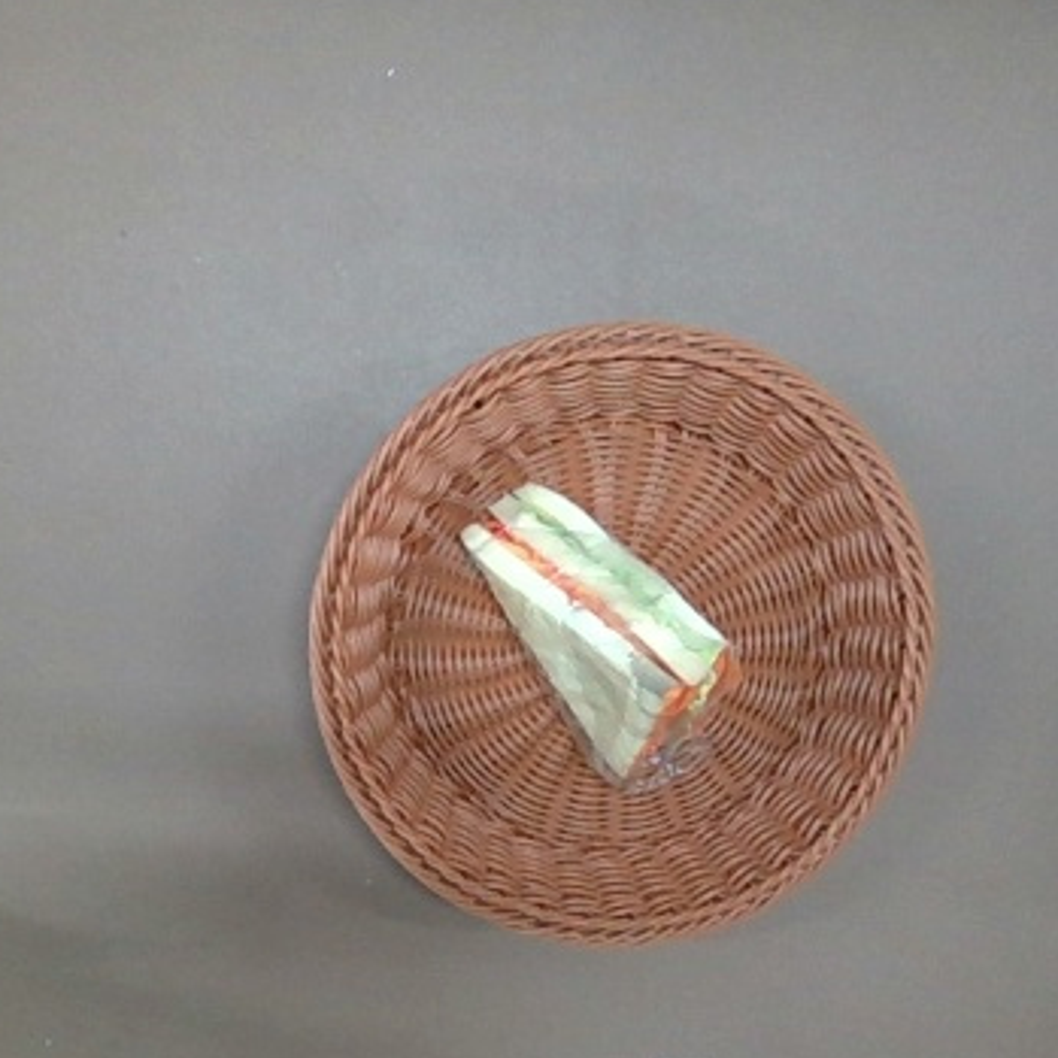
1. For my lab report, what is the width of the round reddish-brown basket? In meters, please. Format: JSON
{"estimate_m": 0.290}
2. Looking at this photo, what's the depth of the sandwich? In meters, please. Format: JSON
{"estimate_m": 0.500}
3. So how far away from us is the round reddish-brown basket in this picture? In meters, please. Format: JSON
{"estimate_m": 0.590}
